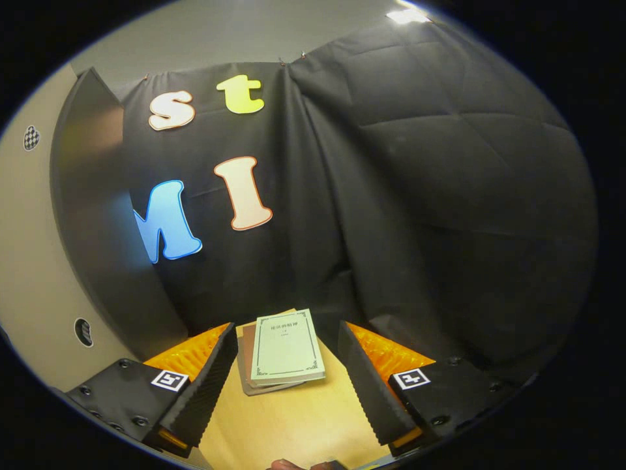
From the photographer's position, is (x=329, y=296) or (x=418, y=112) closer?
(x=418, y=112)

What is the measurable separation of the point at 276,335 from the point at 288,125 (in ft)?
2.96

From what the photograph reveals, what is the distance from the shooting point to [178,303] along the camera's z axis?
63.5cm

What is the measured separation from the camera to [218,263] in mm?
722

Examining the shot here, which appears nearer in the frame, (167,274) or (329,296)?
(167,274)

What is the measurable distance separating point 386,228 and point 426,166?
0.26 m

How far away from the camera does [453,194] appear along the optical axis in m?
0.46

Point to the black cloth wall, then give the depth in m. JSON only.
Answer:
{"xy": [422, 195], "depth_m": 0.535}

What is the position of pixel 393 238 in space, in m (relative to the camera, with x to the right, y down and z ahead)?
(0.257, 0.012, 0.630)

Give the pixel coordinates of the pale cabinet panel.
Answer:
(24, 260)

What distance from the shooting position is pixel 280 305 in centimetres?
85.8

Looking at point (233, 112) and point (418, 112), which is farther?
point (233, 112)

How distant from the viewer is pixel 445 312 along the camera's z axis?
54.5cm

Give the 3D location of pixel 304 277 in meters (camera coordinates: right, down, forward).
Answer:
(-0.031, 0.199, 0.843)

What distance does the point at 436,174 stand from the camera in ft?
1.57

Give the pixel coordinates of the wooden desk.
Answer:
[292,424]

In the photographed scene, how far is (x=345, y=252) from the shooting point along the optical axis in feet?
2.52

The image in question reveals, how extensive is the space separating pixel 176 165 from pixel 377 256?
80.8cm

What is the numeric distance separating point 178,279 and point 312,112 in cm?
93.4

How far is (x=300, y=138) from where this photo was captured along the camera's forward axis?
0.79m

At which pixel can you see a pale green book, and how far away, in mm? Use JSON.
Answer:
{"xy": [285, 346], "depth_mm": 434}
